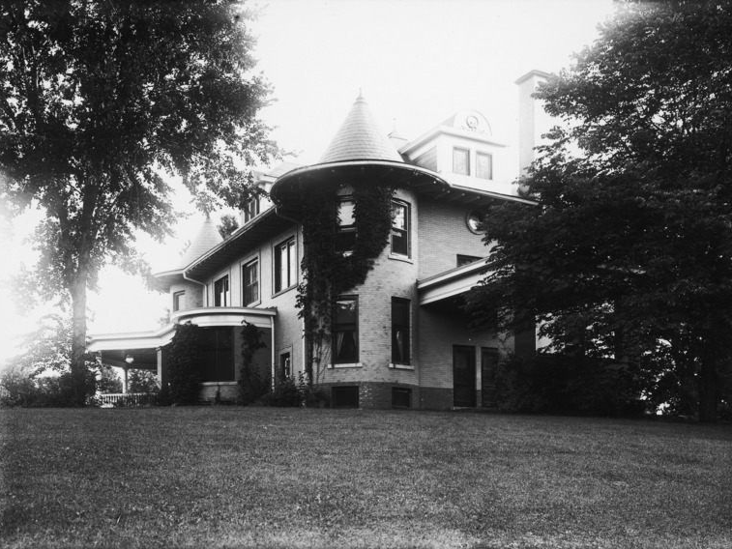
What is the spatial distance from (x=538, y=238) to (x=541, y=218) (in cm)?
58

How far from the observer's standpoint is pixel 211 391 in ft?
92.7

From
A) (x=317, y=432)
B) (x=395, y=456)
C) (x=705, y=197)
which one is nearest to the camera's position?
(x=395, y=456)

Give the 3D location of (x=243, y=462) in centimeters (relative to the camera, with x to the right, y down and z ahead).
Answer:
(-156, 239, 1038)

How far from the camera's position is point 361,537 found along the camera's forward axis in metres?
7.41

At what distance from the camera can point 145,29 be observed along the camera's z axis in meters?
23.7

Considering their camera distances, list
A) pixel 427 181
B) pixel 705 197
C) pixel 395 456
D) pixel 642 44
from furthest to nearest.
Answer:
pixel 427 181
pixel 642 44
pixel 705 197
pixel 395 456

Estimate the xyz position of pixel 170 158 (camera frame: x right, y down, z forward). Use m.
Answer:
(-6.55, -3.88, 27.36)

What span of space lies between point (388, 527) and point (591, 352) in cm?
1493

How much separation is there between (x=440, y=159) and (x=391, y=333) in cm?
649

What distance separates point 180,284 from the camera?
40809mm

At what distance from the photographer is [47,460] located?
9.93 m

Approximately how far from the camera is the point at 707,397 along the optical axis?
20.5 metres

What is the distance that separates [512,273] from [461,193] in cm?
640

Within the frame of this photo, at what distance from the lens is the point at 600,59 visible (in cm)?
2154

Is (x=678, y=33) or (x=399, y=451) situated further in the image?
(x=678, y=33)

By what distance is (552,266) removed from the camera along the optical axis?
20018mm

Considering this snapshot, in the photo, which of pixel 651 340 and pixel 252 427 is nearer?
pixel 252 427

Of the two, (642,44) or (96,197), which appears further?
(96,197)

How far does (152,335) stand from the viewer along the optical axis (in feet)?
120

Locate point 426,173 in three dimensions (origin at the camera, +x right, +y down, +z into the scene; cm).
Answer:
(183, -304, 2451)

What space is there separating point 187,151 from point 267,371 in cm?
813

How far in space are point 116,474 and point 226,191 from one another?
18.8 meters
